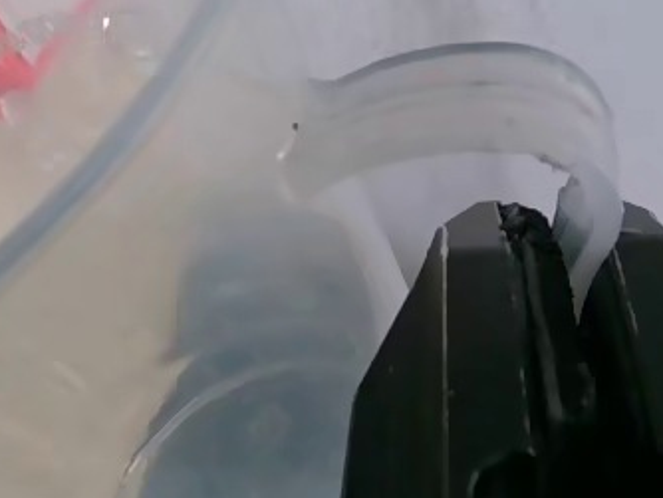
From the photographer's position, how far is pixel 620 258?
6.7 centimetres

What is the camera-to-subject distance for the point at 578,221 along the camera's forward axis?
0.070m

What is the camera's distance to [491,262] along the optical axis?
0.228ft

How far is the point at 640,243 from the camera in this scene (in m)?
0.069

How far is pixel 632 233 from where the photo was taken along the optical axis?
0.232 feet

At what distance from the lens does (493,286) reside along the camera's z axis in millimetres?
67
